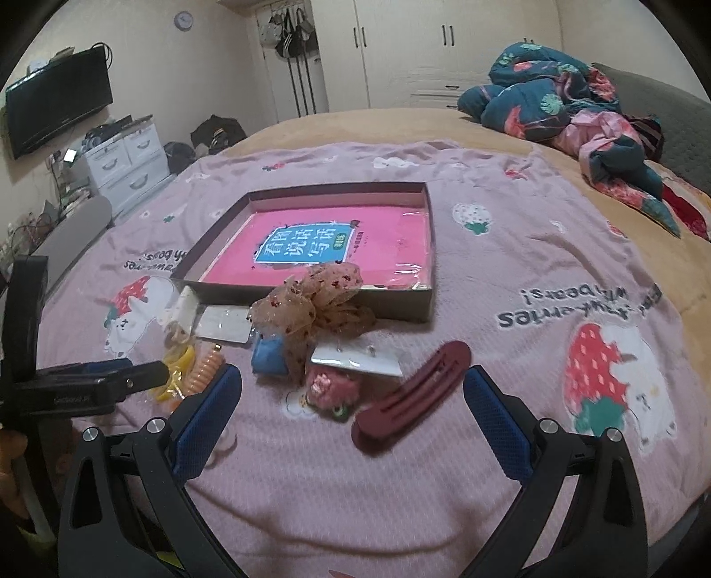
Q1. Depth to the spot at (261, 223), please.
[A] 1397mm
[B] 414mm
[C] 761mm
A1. B

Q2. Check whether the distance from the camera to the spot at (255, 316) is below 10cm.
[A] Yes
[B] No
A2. B

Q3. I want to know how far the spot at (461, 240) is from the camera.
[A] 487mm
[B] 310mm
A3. B

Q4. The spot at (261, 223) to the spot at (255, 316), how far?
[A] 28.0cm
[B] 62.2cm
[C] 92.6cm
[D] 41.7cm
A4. A

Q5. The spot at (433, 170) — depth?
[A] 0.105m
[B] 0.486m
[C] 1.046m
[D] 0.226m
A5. B

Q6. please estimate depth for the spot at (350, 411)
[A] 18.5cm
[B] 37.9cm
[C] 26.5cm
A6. A

